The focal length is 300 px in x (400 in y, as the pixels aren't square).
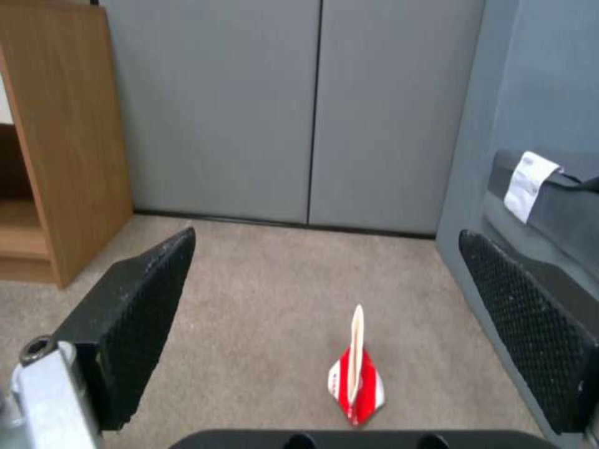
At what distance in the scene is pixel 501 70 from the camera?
0.637m

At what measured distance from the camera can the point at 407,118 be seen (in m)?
0.812

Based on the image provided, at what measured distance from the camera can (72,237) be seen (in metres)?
0.684

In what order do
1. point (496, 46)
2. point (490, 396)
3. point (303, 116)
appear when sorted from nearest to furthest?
point (490, 396)
point (496, 46)
point (303, 116)

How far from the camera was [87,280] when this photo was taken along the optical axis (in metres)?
0.691

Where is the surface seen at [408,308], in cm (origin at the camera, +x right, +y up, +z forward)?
(24.1, -14.1, 67.5)

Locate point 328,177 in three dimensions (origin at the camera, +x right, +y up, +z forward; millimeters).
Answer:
(82, 101, 884)

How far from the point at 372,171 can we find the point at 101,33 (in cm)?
74.1

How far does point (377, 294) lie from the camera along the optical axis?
70.8cm

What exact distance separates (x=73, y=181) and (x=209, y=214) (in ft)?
1.152

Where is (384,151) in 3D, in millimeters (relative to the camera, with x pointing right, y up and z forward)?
(233, 152, 848)

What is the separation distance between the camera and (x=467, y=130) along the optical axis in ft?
2.455

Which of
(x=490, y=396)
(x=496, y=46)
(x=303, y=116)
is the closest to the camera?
(x=490, y=396)

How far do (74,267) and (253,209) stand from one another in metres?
0.457

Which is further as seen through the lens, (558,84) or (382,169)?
(382,169)

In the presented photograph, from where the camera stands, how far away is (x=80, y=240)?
2.323 ft

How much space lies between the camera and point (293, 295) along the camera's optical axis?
0.685 m

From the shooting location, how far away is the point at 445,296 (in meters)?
0.715

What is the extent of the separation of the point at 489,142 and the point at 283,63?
50.0 centimetres

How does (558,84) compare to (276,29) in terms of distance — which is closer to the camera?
(558,84)

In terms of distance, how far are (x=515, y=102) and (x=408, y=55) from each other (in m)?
0.258

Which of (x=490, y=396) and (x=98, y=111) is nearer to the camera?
(x=490, y=396)

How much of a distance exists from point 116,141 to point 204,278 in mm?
403
